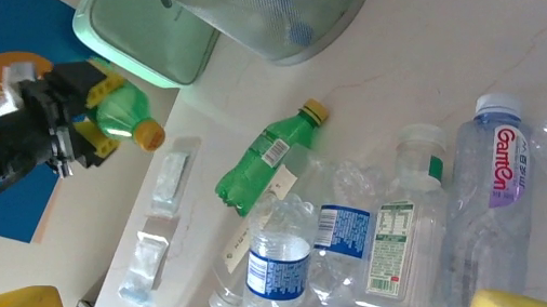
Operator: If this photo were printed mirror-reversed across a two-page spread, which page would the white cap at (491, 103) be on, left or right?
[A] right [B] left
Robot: B
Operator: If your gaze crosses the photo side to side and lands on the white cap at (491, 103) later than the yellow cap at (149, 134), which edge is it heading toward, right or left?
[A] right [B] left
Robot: A
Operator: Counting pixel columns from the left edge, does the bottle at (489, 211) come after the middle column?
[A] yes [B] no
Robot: A
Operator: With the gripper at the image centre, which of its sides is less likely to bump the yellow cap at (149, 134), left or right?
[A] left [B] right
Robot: B
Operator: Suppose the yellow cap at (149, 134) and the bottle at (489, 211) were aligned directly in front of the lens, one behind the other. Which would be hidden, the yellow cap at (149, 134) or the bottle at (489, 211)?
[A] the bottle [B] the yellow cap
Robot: B
